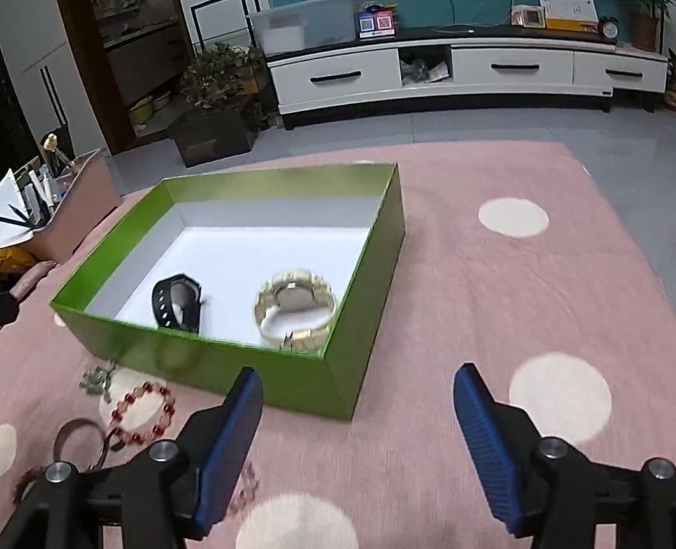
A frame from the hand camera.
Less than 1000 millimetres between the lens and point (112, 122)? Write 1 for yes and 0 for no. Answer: 0
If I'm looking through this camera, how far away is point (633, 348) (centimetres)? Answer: About 22.3 centimetres.
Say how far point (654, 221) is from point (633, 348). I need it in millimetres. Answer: About 1072 millimetres.
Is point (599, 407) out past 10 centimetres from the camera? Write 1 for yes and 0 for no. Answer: 1
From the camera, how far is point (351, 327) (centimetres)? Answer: About 23.0 centimetres.
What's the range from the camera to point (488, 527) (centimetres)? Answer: About 17.0 centimetres.
